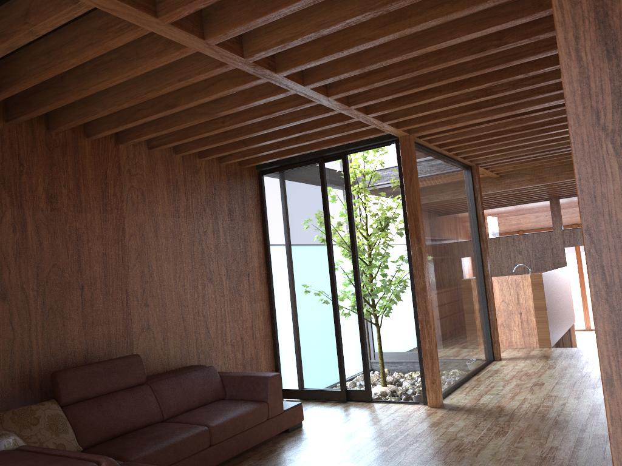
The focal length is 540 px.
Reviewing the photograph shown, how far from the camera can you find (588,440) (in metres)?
3.33

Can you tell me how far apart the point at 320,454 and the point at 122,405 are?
131 centimetres

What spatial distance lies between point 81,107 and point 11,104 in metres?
0.40

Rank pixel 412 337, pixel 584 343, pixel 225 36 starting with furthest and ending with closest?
pixel 584 343
pixel 412 337
pixel 225 36

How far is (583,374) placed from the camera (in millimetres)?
5135

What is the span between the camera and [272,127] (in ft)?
13.1

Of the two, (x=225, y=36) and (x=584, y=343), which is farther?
(x=584, y=343)

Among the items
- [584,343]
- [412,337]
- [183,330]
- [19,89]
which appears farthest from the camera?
[584,343]

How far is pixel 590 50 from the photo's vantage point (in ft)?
1.53

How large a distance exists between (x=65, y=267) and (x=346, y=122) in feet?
7.22

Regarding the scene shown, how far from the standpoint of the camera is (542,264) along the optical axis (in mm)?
9109

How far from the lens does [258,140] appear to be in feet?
14.5

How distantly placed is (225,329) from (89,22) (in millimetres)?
2947

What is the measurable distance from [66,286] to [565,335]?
7020mm

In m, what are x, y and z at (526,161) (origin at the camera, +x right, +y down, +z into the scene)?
(2.52, -0.91, 6.56)

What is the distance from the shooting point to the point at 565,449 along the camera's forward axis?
10.6 feet

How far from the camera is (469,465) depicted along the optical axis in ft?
10.2

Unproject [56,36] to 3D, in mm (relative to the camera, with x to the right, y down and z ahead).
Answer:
(-1269, -960, 2591)

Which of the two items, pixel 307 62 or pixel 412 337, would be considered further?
pixel 412 337

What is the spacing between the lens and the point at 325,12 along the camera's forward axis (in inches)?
96.8

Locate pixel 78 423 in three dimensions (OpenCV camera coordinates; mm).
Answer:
(-1403, 1091, 3126)

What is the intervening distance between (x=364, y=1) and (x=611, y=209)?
215 centimetres

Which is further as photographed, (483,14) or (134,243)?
(134,243)
